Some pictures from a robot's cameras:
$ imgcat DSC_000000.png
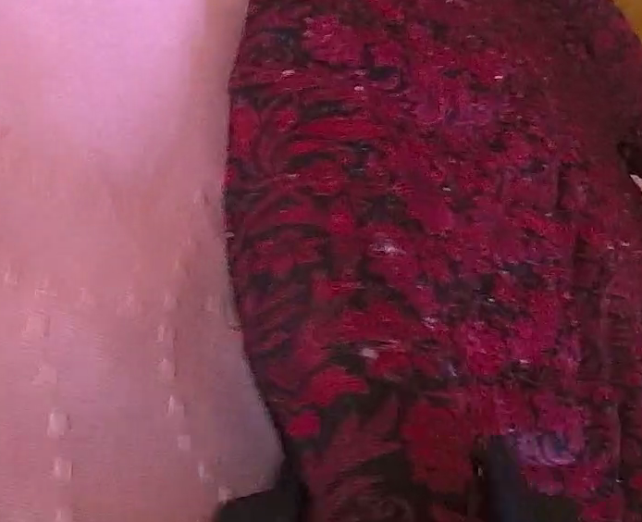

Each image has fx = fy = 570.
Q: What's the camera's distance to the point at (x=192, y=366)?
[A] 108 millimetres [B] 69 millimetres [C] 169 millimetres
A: [A]
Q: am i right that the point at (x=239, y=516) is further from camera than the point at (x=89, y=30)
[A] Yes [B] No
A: [B]
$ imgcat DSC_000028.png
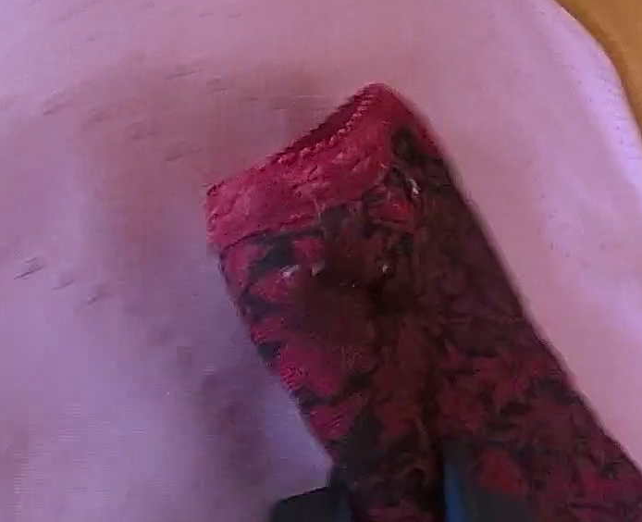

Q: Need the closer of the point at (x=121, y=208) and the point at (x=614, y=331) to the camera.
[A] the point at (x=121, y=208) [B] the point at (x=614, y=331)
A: [A]
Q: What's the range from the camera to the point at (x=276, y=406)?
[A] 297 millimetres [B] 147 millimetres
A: [B]
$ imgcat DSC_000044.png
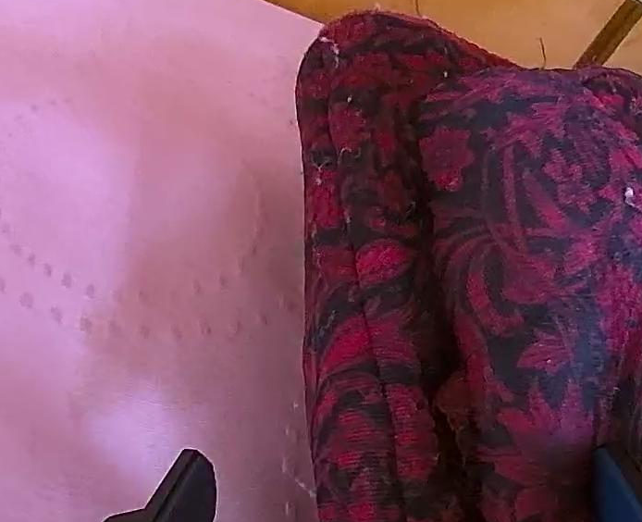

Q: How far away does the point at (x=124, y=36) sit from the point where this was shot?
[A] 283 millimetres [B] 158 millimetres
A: [A]
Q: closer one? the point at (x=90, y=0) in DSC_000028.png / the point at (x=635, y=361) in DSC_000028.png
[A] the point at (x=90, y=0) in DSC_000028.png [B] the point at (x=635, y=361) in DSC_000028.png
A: [A]
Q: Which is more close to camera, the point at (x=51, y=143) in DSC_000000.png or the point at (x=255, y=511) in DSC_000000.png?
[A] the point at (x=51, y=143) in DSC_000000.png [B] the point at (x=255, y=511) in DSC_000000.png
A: [B]
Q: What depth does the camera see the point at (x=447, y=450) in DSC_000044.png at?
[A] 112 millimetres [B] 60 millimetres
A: [A]
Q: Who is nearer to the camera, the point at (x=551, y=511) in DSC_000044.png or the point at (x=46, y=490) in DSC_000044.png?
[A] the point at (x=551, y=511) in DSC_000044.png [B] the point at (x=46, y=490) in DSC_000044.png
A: [A]
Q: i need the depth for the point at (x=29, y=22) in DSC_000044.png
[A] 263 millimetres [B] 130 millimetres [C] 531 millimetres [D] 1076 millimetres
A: [A]
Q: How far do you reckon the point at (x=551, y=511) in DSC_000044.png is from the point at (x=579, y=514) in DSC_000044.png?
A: 7 millimetres
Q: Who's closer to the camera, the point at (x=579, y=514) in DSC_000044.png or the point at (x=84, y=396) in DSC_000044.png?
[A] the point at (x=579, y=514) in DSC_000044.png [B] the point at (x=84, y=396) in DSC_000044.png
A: [A]
